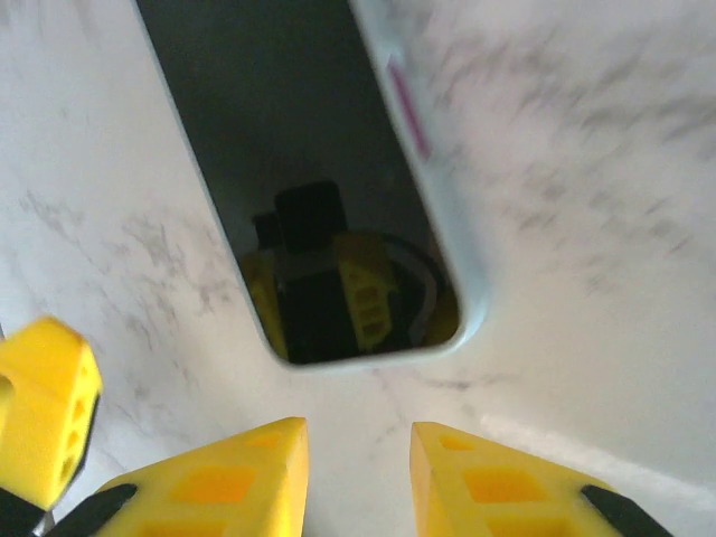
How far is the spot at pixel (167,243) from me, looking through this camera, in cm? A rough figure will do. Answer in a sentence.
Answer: In this image, the depth of the spot at pixel (167,243) is roughly 18 centimeters.
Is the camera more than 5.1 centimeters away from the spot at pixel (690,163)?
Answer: Yes.
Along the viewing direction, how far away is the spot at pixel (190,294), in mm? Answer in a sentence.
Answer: The distance between the lens and the spot at pixel (190,294) is 178 millimeters.
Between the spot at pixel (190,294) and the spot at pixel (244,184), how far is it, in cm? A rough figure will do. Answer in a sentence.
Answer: From the spot at pixel (244,184) to the spot at pixel (190,294) it is 7 centimeters.
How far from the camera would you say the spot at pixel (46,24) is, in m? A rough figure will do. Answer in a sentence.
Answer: In this image, the depth of the spot at pixel (46,24) is roughly 0.20 meters.
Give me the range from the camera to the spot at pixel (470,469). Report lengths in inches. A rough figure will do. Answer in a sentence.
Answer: In this image, the depth of the spot at pixel (470,469) is roughly 3 inches.
